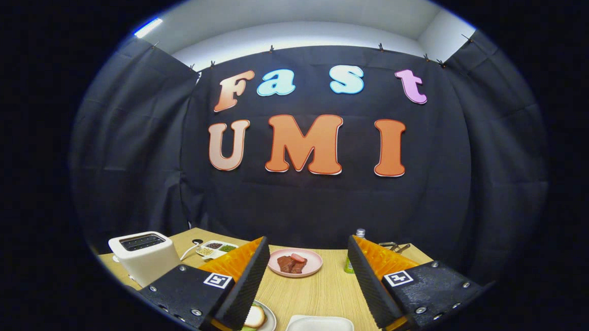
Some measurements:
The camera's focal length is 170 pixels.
What's the depth to the point at (x=373, y=54)?
1) 7.8in 2) 31.2in 3) 15.6in 4) 3.9in
Answer: 2)
Estimate the distance from the camera to the point at (x=214, y=174).
1) 37.0in 2) 63.5in
Answer: 1)
What's farther from the viewpoint: the point at (x=234, y=100) or the point at (x=312, y=237)?
1) the point at (x=234, y=100) 2) the point at (x=312, y=237)
Answer: 1)
